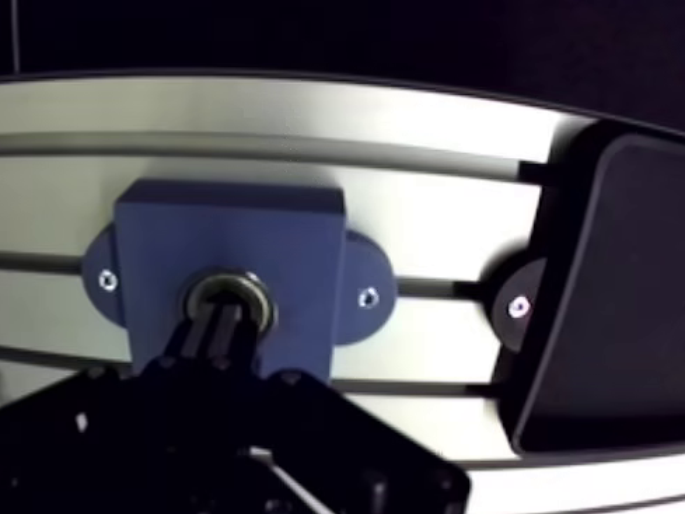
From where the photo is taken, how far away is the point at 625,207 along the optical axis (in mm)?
190

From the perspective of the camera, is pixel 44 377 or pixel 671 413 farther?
pixel 671 413

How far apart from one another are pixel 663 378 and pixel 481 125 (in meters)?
0.162

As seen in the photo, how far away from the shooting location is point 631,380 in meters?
0.228

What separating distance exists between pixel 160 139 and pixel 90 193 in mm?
34

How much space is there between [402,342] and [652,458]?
0.612 feet

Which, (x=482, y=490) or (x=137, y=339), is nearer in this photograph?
(x=137, y=339)

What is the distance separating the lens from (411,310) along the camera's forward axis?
8.28 inches

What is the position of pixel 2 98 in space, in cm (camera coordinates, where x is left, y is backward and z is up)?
(12.6, -16.4, 6.0)

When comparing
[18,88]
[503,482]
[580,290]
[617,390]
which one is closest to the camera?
[18,88]

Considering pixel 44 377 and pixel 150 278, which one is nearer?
pixel 150 278

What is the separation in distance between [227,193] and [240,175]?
0.044ft

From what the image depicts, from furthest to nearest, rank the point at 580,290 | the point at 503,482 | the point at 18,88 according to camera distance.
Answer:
the point at 503,482
the point at 580,290
the point at 18,88

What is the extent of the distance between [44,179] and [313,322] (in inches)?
4.54

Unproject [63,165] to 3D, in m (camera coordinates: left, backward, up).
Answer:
(0.103, -0.178, 0.035)

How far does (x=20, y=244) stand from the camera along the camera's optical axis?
0.623ft

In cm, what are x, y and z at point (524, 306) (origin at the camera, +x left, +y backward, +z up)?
(-7.1, -20.0, -1.9)

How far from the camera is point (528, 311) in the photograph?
202 mm

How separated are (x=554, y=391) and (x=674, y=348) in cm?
6.7

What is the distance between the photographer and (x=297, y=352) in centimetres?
18.6

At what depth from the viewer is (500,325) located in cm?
20.3

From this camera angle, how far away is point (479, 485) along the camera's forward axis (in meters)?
0.260

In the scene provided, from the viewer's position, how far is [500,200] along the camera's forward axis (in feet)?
0.628
